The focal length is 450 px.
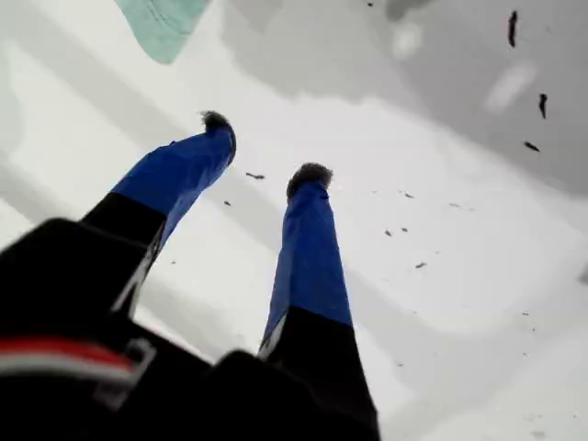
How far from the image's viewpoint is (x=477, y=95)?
0.169m

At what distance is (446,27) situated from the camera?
0.159 metres

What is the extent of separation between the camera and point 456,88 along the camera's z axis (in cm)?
17.0

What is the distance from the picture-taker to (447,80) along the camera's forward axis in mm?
170

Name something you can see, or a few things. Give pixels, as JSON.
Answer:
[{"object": "shirt", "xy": [163, 23]}]

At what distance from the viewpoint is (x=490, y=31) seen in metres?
0.155

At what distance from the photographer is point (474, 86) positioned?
16.8cm
